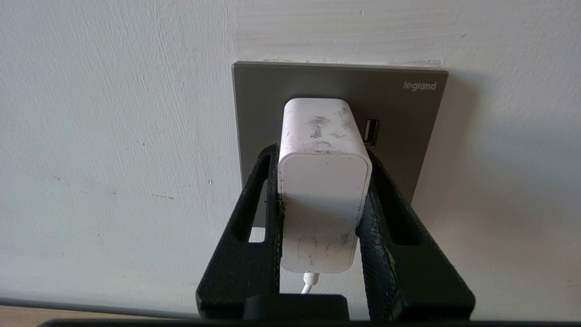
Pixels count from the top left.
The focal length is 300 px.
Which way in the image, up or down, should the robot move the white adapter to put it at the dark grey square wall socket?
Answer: up
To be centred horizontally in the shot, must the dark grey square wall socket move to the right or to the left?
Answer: left
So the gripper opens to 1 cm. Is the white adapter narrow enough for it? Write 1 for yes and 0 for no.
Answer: 0
